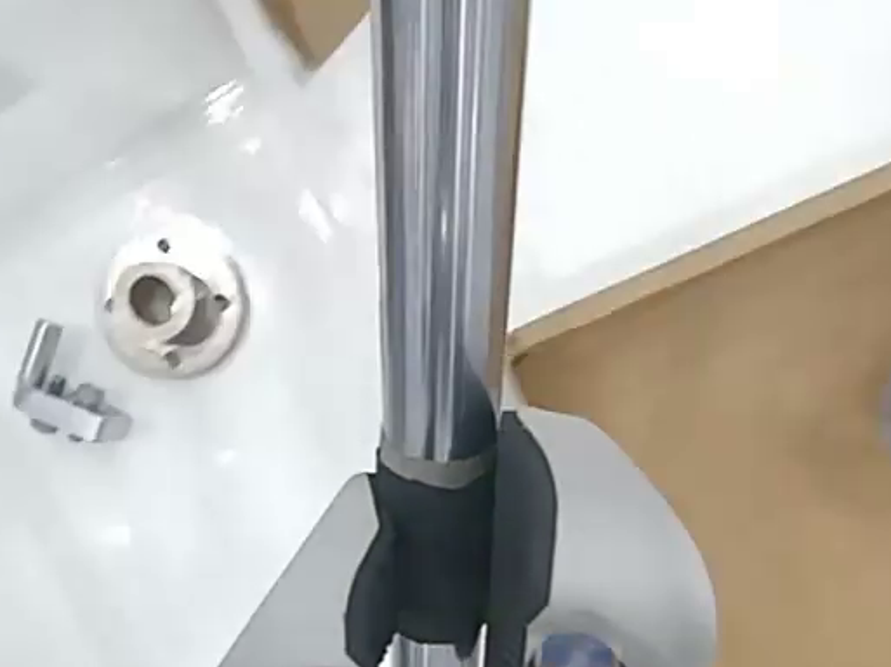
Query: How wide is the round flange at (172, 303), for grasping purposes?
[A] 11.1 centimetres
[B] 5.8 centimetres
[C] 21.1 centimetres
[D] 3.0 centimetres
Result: [B] 5.8 centimetres
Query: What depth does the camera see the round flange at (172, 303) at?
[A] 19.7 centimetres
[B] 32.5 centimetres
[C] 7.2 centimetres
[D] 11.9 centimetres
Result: [B] 32.5 centimetres
